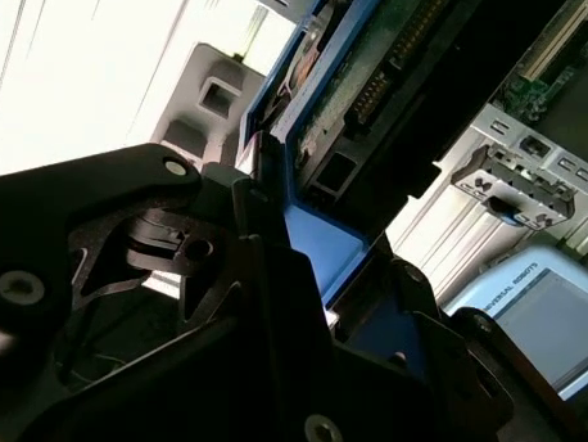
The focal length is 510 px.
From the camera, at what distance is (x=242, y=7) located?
419 mm

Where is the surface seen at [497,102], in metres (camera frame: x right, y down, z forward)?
(0.178, -0.104, 0.453)

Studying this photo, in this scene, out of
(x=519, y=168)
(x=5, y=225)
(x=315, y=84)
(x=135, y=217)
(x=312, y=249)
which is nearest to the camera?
(x=5, y=225)

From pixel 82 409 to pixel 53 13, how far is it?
0.436 m

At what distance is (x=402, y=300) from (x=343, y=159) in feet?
0.128

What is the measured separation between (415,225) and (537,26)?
435 mm

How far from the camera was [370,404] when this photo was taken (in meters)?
0.083

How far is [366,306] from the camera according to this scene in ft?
0.433

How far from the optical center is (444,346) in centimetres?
10.1

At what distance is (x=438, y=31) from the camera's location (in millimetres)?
120

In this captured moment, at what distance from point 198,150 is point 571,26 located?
323mm

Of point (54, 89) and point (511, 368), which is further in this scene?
point (54, 89)

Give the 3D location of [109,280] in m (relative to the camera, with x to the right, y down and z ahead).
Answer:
(-0.037, 0.012, 0.100)

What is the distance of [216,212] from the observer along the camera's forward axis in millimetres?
115

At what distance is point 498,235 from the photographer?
21.90 inches

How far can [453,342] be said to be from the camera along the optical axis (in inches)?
4.08

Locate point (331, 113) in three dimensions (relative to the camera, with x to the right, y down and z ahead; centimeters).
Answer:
(1.0, -3.0, 14.1)

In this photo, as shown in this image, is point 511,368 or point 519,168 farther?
point 519,168

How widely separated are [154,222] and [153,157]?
0.55 inches

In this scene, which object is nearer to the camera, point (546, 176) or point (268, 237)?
point (268, 237)

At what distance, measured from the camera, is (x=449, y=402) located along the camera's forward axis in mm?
86

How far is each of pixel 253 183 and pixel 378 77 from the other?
0.132 feet

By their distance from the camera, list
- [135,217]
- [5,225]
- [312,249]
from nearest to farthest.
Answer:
[5,225] < [135,217] < [312,249]
